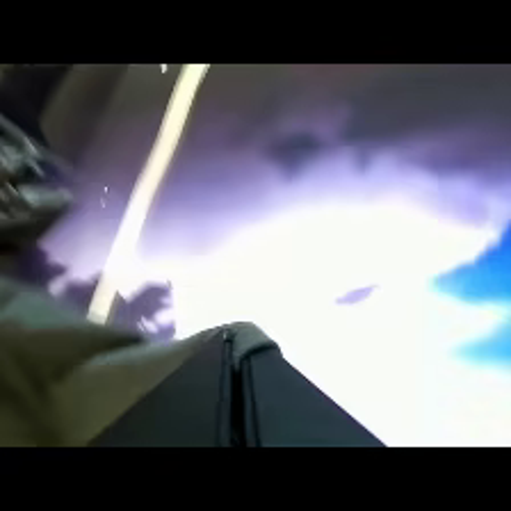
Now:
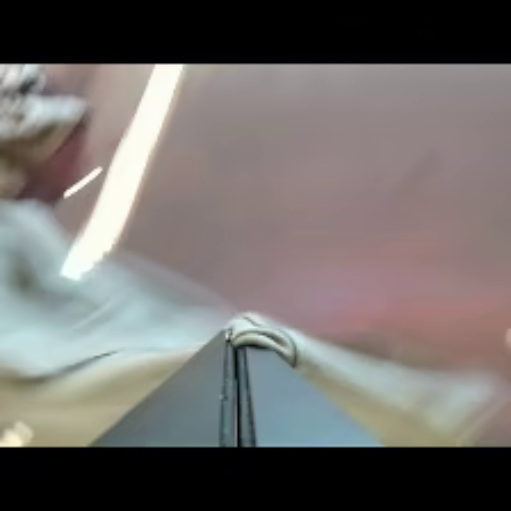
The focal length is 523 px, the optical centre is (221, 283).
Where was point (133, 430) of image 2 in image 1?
on the gripper
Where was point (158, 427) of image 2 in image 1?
on the gripper
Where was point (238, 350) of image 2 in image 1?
on the gripper
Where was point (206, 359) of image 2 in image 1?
on the gripper
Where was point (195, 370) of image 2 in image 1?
on the gripper
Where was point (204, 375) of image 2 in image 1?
on the gripper
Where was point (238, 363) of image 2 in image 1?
on the gripper
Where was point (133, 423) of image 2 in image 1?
on the gripper
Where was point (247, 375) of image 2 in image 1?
on the gripper
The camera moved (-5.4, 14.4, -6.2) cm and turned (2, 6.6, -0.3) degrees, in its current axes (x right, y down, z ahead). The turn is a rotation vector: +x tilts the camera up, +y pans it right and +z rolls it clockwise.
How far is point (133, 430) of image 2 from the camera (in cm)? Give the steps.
Match in image 1: it moves with the camera, so can't triangulate
Depth ≈ 10.2 cm
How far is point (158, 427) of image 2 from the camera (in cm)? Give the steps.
Match in image 1: it moves with the camera, so can't triangulate
Depth ≈ 10.3 cm
